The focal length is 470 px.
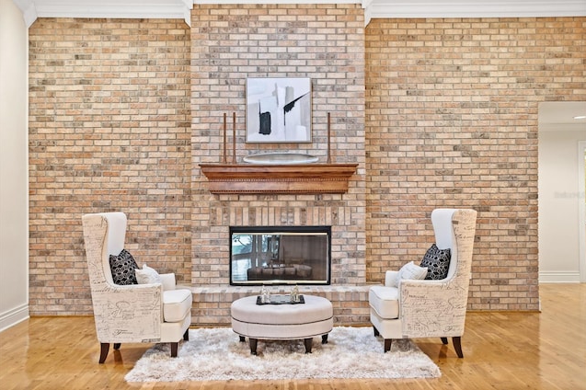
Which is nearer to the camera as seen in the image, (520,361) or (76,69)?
(520,361)

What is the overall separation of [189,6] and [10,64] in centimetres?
197

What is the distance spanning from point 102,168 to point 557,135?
6.62 metres

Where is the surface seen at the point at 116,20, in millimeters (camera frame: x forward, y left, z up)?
(5295, 2000, 1974)

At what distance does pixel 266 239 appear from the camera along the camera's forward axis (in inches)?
197

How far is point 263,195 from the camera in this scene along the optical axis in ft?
16.4

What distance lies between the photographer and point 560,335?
14.2 feet

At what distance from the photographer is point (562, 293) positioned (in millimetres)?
6304

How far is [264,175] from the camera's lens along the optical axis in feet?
15.7

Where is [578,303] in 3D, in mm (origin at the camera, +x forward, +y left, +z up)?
(5660, -3449, -1318)

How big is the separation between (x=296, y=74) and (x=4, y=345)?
3762 millimetres

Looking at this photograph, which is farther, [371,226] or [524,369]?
[371,226]

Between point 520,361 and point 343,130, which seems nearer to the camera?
point 520,361

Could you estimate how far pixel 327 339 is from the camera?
13.3ft

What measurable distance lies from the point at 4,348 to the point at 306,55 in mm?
3966

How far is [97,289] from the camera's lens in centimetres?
356

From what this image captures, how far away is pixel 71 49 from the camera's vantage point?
526cm

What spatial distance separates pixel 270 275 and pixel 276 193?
0.87 metres

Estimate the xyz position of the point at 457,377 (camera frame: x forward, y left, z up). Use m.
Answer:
(3.22, -1.13, -1.26)

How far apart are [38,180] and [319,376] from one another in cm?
390

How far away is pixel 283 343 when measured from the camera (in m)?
3.91
